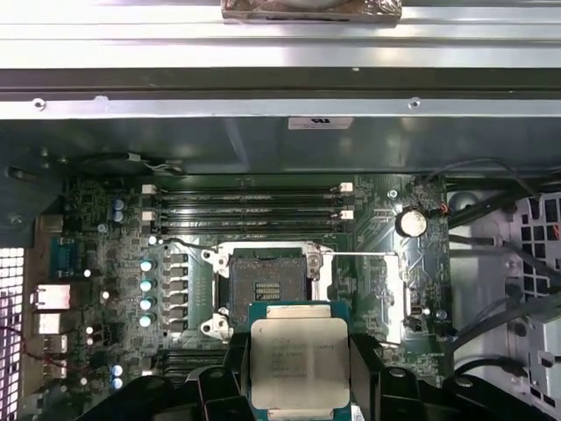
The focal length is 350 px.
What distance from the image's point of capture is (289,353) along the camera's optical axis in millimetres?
153

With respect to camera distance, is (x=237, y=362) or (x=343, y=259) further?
(x=343, y=259)

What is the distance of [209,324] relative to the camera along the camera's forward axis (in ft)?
0.869

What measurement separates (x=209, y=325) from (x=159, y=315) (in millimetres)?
40

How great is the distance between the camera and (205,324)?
26.5 cm

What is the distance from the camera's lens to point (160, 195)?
26.6 centimetres

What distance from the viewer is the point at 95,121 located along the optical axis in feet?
0.429

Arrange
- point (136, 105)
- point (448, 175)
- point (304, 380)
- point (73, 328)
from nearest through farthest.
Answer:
point (136, 105), point (304, 380), point (73, 328), point (448, 175)

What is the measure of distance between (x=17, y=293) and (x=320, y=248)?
0.690ft

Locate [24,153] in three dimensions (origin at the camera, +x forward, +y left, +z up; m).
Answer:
(0.192, 0.142, 0.034)

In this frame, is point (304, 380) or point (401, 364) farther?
point (401, 364)

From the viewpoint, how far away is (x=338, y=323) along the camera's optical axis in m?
0.154

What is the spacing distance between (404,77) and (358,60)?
0.638 feet

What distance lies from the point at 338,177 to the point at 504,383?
21.5cm

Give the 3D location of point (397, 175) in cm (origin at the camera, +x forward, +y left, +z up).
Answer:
(27.8, -9.5, 3.1)

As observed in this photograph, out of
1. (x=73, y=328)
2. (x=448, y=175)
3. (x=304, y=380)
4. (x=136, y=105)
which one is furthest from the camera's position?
(x=448, y=175)

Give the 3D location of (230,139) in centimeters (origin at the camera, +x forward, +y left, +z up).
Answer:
(18.9, 2.6, 4.1)

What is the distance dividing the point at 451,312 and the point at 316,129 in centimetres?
19.0

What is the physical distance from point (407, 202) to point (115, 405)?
24.1 cm

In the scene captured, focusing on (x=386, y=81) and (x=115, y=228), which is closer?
(x=386, y=81)

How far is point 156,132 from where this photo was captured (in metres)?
0.179

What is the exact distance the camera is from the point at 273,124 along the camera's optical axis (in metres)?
0.167

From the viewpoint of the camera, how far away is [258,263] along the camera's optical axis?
0.872 ft
